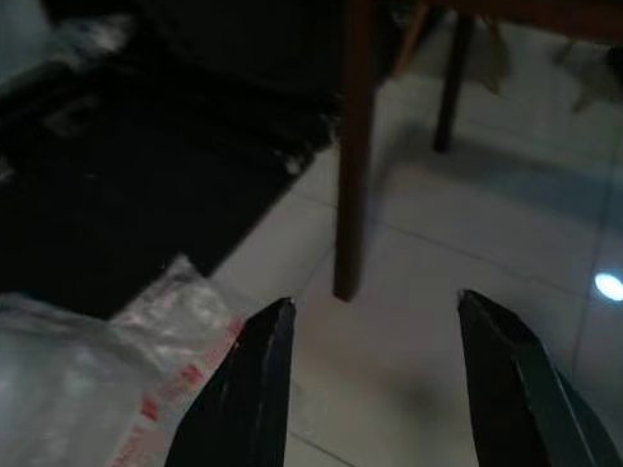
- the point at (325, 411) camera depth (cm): 89.7
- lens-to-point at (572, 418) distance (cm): 7.0
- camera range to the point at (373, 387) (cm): 92.3
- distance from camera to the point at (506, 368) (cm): 8.2
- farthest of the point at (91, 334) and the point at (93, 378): point at (91, 334)
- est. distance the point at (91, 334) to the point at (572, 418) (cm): 85.1
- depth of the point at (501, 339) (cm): 8.5
